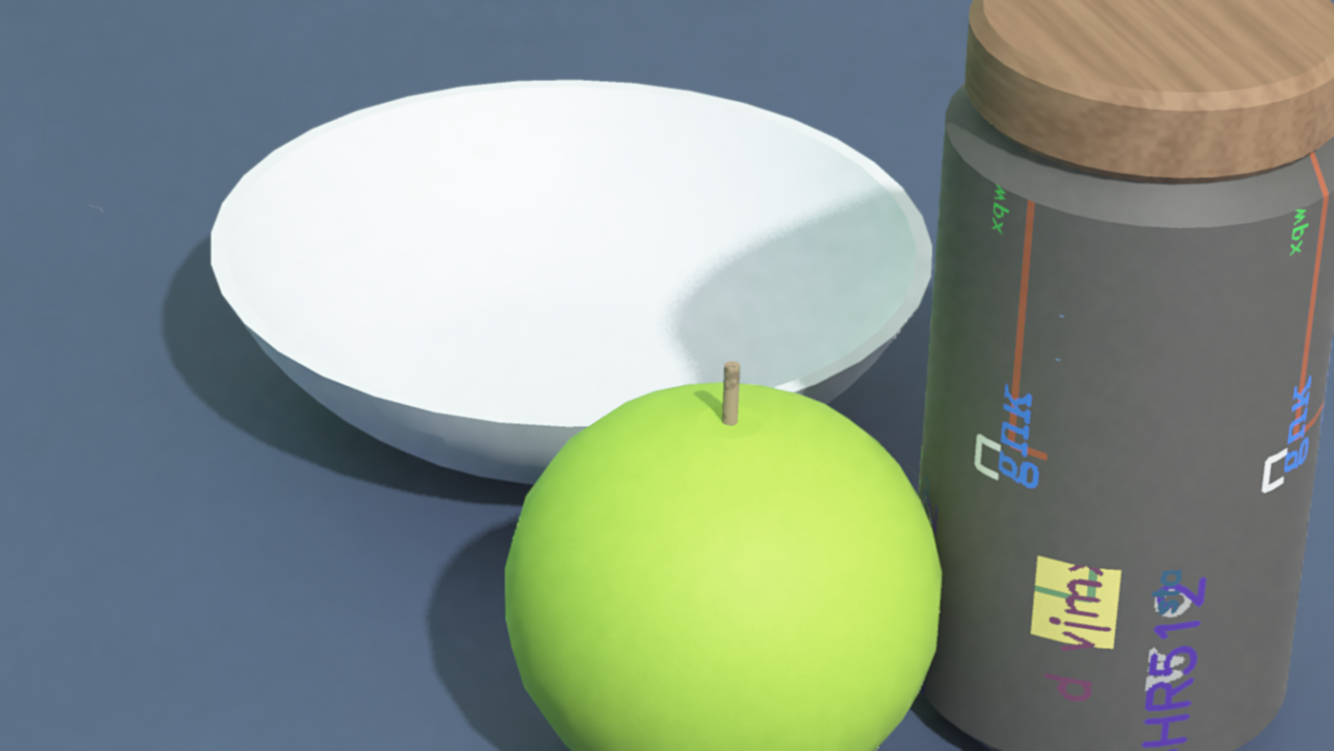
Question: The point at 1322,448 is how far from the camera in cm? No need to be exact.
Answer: 72 cm, roughly.

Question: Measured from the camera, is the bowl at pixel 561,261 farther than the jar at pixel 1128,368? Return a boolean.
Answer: true

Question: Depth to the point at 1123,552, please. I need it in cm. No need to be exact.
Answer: Estimated at 60 cm.

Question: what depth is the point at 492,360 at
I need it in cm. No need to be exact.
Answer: Around 73 cm.

